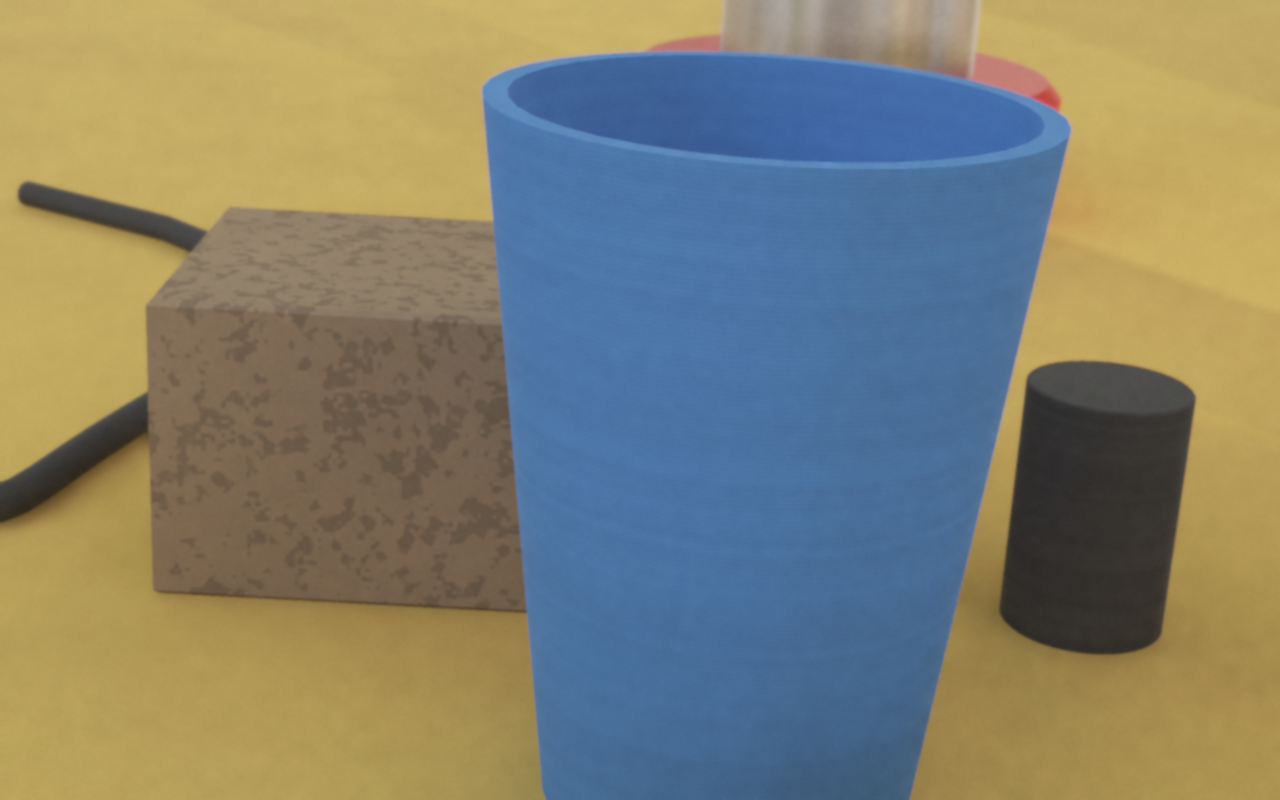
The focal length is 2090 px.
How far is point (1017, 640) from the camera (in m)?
0.321
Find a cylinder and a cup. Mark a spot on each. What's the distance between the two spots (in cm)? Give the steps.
Cylinder: at (1095, 505), depth ≈ 31.0 cm
Cup: at (753, 403), depth ≈ 22.4 cm
Offset across the image ≈ 5.8 cm
Depth offset = 31.0 − 22.4 = 8.6 cm
Total distance = √(offset across the image² + depth offset²) = √(5.8² + 8.6²) = 10.4 cm
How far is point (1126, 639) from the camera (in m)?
0.317
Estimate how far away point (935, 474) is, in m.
0.235
